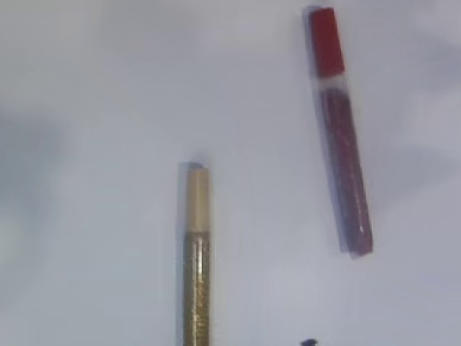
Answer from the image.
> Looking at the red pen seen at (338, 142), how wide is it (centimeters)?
1.5 cm
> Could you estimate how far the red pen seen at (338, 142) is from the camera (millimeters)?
304 mm
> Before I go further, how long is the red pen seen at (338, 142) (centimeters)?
12.7 cm
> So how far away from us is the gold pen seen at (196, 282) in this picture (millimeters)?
301 mm
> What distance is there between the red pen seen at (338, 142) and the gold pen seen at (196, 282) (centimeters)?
10.3 cm
